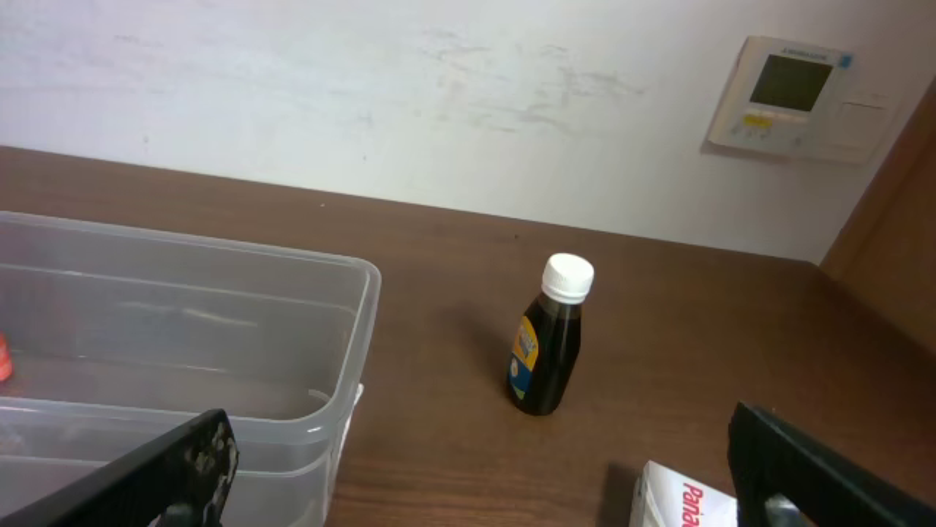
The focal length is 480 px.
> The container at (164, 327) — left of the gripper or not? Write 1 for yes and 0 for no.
1
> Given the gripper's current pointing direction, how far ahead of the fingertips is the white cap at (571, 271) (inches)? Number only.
7.6
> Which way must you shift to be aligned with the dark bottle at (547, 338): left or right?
right
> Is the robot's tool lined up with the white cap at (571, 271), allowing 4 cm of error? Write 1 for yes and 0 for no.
0
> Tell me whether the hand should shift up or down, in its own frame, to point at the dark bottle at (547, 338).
down
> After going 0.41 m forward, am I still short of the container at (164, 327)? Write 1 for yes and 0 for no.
0
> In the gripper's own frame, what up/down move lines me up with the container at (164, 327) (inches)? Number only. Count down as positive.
3.5
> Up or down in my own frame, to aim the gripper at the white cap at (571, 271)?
down
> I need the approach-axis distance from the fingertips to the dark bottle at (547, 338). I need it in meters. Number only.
0.189
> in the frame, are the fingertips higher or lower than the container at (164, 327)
lower
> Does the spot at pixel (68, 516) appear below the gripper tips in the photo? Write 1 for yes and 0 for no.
1
